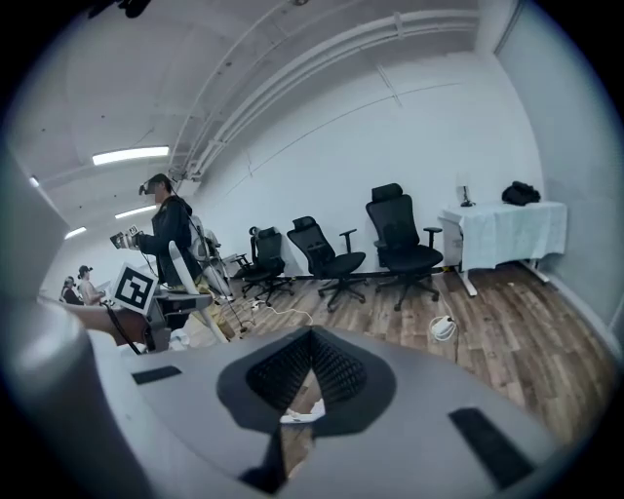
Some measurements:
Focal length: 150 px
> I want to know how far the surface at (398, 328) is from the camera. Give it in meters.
It's about 1.016 meters away.
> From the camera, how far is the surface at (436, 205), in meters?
I'd say 1.278 meters.
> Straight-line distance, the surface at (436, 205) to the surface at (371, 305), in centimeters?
Around 129.2 centimeters, point to point.
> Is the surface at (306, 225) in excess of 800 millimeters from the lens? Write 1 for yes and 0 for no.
1
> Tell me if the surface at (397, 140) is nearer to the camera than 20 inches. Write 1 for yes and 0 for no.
0
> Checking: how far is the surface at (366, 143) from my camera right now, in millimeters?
Around 1404 millimeters.
